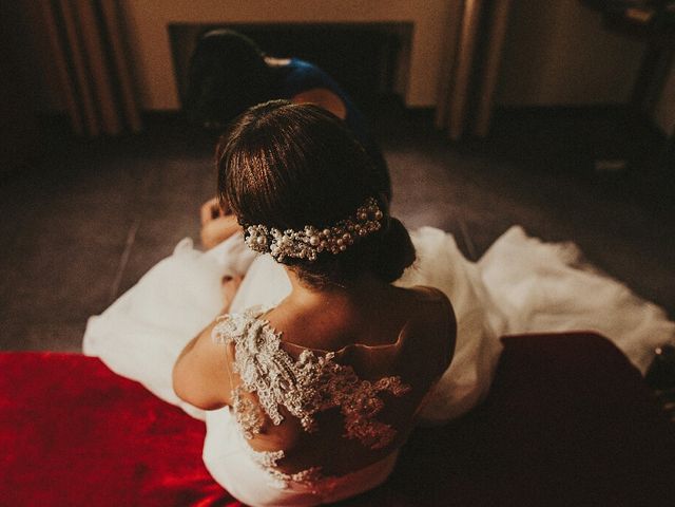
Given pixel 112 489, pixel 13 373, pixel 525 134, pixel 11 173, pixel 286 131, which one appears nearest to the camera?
pixel 286 131

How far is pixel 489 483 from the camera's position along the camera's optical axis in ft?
3.75

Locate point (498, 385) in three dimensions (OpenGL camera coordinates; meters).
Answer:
(0.39, -0.32, -1.35)

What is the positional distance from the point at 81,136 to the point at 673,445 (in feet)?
11.0

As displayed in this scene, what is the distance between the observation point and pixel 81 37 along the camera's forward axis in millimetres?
3098

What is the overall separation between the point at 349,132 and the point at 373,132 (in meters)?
2.80

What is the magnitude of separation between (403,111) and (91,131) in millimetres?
1974

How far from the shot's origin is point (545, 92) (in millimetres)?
3660

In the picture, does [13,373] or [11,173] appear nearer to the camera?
[13,373]

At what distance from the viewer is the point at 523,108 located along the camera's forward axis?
3.74 meters

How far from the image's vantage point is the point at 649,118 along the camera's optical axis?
3570 mm

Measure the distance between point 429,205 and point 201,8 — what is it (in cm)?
170

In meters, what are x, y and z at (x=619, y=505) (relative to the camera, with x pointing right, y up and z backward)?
(0.56, -0.49, -1.10)

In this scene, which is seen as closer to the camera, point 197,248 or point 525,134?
point 197,248

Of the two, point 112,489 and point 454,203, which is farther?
point 454,203

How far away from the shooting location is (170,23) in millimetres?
3211

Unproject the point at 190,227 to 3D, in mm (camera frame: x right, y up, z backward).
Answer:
(-697, 122, -2648)

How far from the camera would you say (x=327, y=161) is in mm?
687

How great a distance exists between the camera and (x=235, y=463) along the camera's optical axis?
1085 mm

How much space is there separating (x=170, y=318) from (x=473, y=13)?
2.44 metres

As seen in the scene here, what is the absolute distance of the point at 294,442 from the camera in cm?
91

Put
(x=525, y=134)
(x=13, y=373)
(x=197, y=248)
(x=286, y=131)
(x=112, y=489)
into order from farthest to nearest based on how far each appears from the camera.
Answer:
(x=525, y=134) → (x=197, y=248) → (x=13, y=373) → (x=112, y=489) → (x=286, y=131)

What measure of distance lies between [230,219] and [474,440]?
3.06 ft
